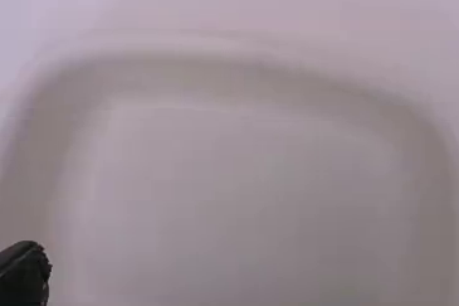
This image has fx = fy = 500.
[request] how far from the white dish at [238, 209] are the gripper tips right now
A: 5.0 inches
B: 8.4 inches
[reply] A
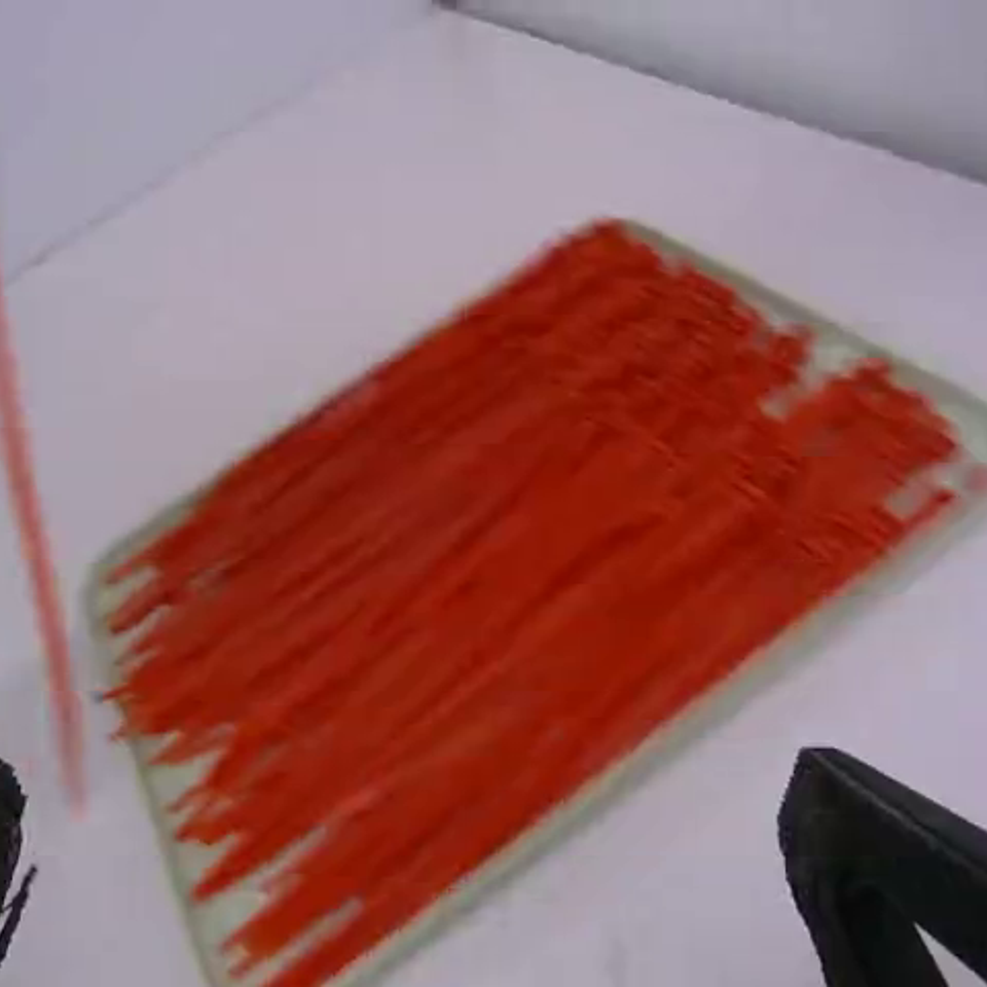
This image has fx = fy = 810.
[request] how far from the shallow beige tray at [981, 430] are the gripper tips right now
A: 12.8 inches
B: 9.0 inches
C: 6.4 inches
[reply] A
